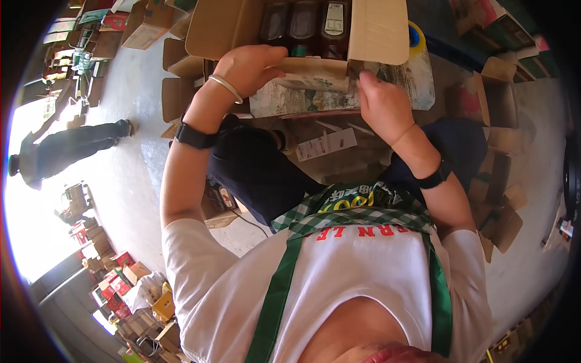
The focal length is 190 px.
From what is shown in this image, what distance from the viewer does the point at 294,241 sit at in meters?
0.24

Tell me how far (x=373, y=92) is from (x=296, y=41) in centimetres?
18.7

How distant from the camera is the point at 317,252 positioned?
0.21 meters

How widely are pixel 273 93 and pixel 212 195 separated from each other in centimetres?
46.3

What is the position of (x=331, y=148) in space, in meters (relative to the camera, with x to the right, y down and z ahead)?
(0.155, -0.126, 0.757)

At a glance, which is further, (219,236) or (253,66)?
(219,236)

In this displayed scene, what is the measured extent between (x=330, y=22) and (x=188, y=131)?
0.29 meters

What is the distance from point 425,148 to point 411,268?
0.16m

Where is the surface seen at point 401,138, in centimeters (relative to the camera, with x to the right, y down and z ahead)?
(14.7, -5.5, 22.2)

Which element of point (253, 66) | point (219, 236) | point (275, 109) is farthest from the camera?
point (219, 236)

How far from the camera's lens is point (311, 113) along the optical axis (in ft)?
1.76

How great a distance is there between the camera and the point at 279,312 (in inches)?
6.13

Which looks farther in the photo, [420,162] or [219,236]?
[219,236]

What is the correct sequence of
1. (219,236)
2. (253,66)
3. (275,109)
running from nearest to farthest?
1. (253,66)
2. (275,109)
3. (219,236)

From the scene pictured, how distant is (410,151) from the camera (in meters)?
0.22

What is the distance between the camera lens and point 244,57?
0.20 meters

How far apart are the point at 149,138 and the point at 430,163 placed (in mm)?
1598

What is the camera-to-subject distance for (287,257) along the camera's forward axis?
21.8cm

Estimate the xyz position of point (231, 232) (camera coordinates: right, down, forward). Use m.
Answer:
(-0.374, 0.324, 1.043)

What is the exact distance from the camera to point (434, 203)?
0.23 m

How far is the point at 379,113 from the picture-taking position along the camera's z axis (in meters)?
0.21

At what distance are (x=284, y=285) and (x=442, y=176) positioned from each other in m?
0.26
